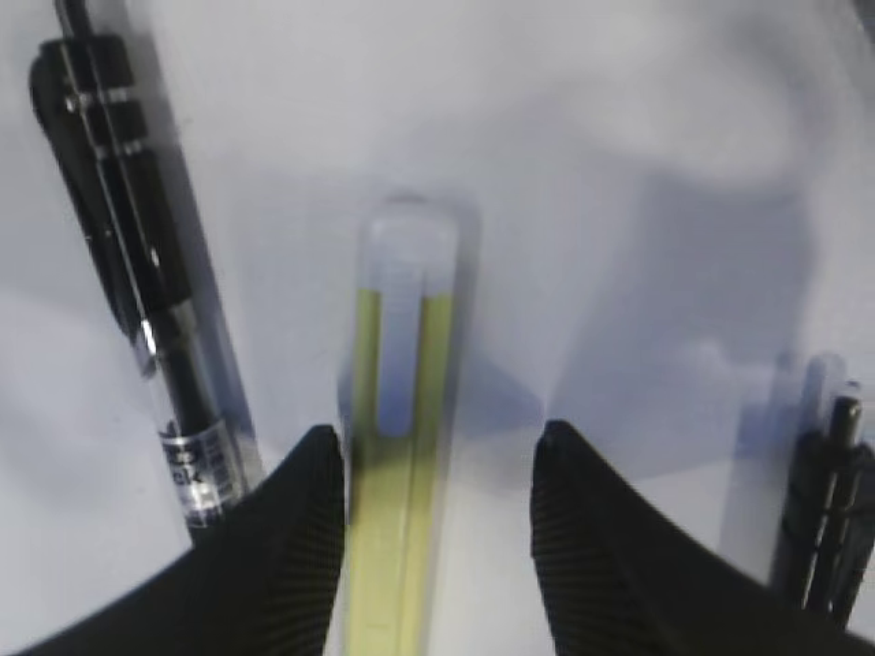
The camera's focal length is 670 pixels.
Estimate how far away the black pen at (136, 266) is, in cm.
10.2
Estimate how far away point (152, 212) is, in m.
0.107
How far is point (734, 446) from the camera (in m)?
0.119
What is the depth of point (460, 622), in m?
0.142
